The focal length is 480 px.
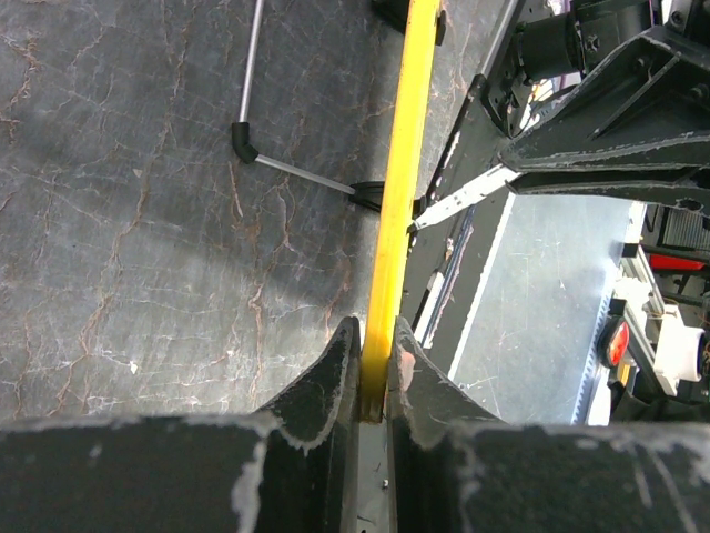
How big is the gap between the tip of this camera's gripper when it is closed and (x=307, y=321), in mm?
205

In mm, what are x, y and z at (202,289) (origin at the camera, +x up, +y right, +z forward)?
(-14, -91, 293)

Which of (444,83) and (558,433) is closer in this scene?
(558,433)

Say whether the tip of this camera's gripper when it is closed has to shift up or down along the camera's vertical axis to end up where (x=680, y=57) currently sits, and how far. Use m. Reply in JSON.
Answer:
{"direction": "up", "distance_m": 0.105}

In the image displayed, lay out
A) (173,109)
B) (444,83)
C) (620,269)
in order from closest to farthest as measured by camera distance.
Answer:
(173,109), (444,83), (620,269)

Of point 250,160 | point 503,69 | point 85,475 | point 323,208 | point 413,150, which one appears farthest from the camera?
point 503,69

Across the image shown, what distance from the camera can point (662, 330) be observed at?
951mm

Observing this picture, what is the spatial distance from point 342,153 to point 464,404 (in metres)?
0.304

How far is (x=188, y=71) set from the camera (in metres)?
0.281

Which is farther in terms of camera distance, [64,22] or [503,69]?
[503,69]

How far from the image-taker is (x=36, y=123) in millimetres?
232

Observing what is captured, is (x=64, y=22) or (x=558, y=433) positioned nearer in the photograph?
(x=558, y=433)

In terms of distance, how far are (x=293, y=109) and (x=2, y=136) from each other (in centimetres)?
16.8

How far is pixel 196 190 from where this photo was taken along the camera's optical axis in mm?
287

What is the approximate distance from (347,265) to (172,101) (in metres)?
0.167

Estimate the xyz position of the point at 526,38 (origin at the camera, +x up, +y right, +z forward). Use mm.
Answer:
(245, 184, 504)

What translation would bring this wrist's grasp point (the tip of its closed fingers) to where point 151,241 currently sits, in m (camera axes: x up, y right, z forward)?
(0.033, -0.118, 0.122)

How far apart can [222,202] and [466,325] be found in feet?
0.956

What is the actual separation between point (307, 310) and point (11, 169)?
19.0cm

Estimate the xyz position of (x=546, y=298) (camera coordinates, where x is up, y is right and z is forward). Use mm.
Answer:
(-42, 254, 622)

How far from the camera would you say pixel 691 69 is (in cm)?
18.6

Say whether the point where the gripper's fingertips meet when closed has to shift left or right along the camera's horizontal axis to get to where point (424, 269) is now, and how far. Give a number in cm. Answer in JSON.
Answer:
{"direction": "right", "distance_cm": 5.9}

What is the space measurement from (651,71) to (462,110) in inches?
11.21

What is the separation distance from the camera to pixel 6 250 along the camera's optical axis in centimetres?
22.6

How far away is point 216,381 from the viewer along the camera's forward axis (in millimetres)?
302

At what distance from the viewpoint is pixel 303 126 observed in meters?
0.339

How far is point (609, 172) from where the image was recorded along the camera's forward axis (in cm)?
20.6
